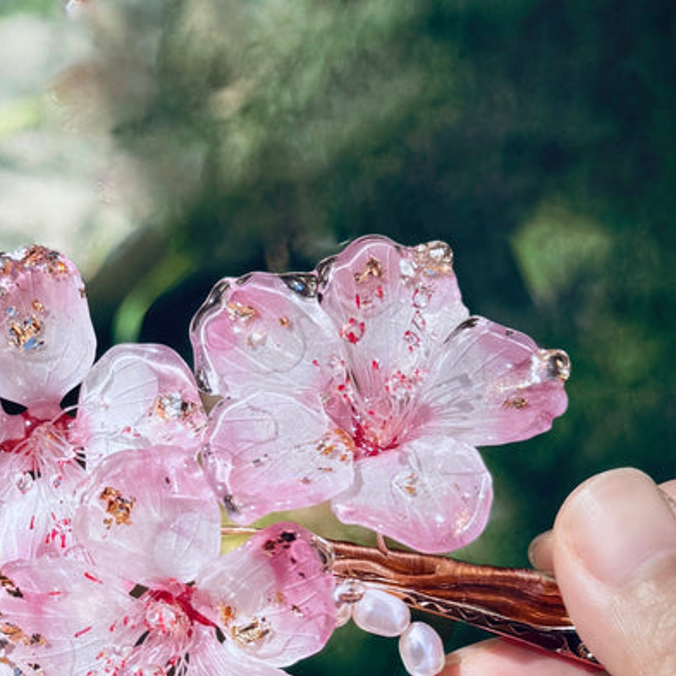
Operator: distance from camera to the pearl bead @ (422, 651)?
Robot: 22.3 centimeters
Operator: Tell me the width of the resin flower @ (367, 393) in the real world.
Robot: 5.2 centimeters
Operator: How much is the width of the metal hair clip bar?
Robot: 0.9 centimeters
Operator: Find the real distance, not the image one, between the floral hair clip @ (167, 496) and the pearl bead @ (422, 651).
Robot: 4.7 centimeters
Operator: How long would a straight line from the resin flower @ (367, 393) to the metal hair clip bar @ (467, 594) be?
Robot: 3.4 centimeters
